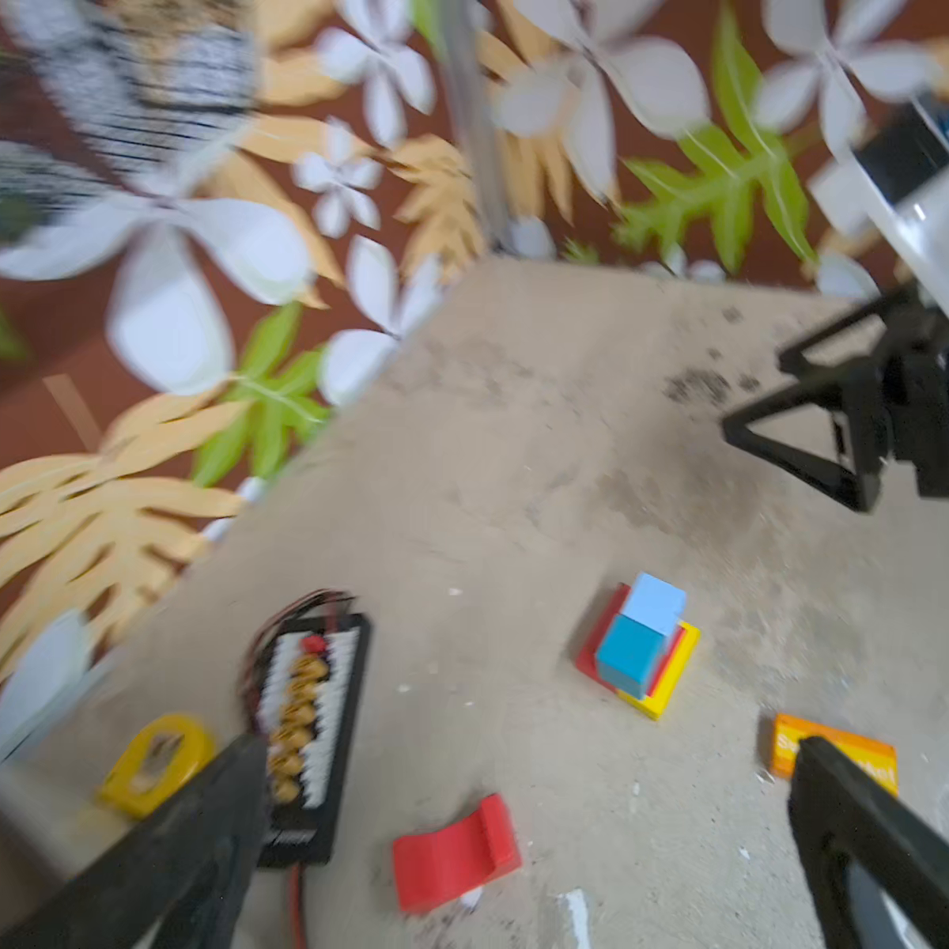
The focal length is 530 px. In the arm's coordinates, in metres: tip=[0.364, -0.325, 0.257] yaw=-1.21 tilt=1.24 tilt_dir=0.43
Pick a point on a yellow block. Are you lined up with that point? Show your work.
Yellow block: pixel (655, 703)
Spot straight below the gripper: (613, 931)
Error right in the image ≈ 0.038 m
Error up in the image ≈ 0.097 m
Image right, in the arm's axes = (cos(yaw), sin(yaw)) = (cos(-1.21), sin(-1.21)) = (0.353, -0.936)
Image up, in the arm's axes = (-sin(yaw), cos(yaw)) = (0.936, 0.353)
Move = error right × image right + error up × image up = 0.038 × (0.353, -0.936) + 0.097 × (0.936, 0.353) = (0.104, -0.001) m
Goal = tip + move = (0.364, -0.325) + (0.104, -0.001) = (0.468, -0.326) m
Length of the move = √(0.104² + (-0.001)²) = 0.104 m
Lined up (within 0.02 m)? 0.104 ≥ 0.02, so no
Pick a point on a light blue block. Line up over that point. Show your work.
Light blue block: pixel (629, 654)
Spot straight below the gripper: (613, 931)
Error right in the image ≈ 0.025 m
Error up in the image ≈ 0.111 m
Image right, in the arm's axes = (cos(yaw), sin(yaw)) = (cos(-1.21), sin(-1.21)) = (0.353, -0.936)
Image up, in the arm's axes = (-sin(yaw), cos(yaw)) = (0.936, 0.353)
Move = error right × image right + error up × image up = 0.025 × (0.353, -0.936) + 0.111 × (0.936, 0.353) = (0.113, 0.016) m
Goal = tip + move = (0.364, -0.325) + (0.113, 0.016) = (0.477, -0.309) m
Length of the move = √(0.113² + 0.016²) = 0.114 m
Lined up before moving (within 0.02 m)? 0.114 ≥ 0.02, so no
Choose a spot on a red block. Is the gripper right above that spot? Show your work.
Red block: pixel (450, 861)
Spot straight below the gripper: (613, 931)
Error right in the image ≈ -0.083 m
Error up in the image ≈ 0.028 m
Image right, in the arm's axes = (cos(yaw), sin(yaw)) = (cos(-1.21), sin(-1.21)) = (0.353, -0.936)
Image up, in the arm's axes = (-sin(yaw), cos(yaw)) = (0.936, 0.353)
Move = error right × image right + error up × image up = -0.083 × (0.353, -0.936) + 0.028 × (0.936, 0.353) = (-0.003, 0.088) m
Goal = tip + move = (0.364, -0.325) + (-0.003, 0.088) = (0.361, -0.237) m
Length of the move = √((-0.003)² + 0.088²) = 0.088 m
Lined up (within 0.02 m)? 0.088 ≥ 0.02, so no
